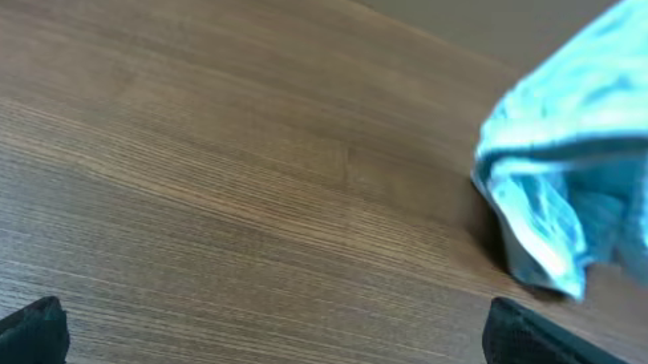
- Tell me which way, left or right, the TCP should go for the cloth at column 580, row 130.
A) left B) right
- B
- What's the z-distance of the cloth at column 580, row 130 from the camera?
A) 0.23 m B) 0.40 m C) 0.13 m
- A
